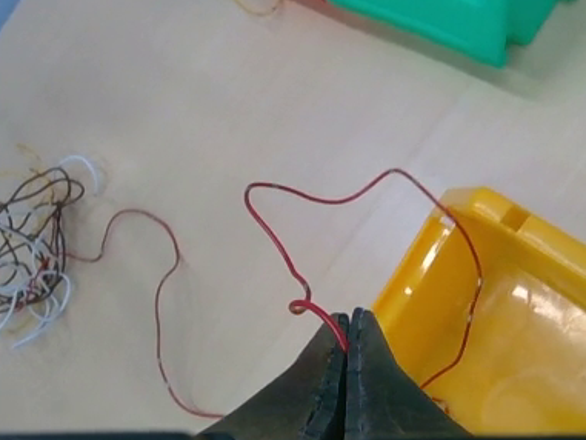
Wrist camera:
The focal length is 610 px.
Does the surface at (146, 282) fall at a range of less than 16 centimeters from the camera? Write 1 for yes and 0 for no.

0

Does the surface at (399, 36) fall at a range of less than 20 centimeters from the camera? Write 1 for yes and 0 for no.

0

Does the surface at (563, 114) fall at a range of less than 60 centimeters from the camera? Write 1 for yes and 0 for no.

1

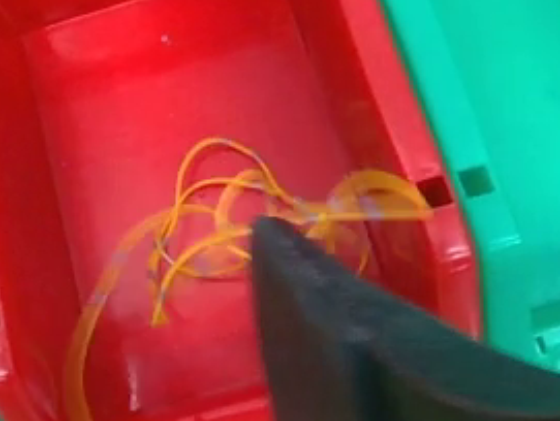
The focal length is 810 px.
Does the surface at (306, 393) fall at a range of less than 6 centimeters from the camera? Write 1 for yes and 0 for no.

0

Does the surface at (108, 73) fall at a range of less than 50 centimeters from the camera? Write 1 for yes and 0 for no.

1

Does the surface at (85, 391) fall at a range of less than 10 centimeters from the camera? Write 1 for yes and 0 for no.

0

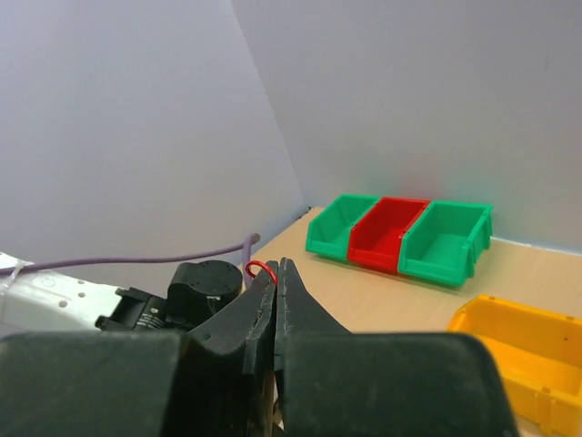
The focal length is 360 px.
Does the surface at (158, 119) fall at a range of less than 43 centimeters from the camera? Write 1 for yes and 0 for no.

0

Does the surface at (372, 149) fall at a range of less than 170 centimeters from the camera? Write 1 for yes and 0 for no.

1

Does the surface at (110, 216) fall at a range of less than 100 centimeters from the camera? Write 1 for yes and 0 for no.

1

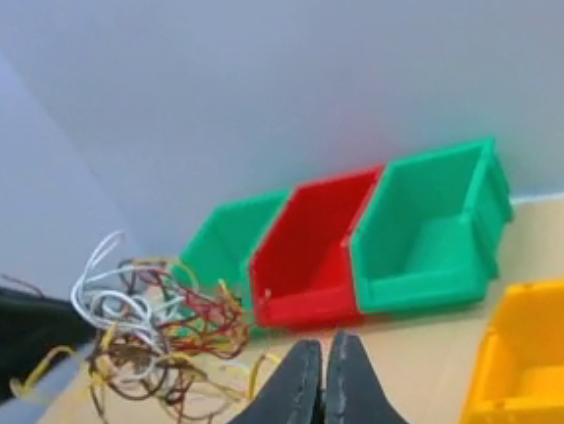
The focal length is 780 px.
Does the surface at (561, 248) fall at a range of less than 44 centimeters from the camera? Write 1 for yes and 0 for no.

0

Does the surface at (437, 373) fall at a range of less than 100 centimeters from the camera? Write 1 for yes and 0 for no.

1

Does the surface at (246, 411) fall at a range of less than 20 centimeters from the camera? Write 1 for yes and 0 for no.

1

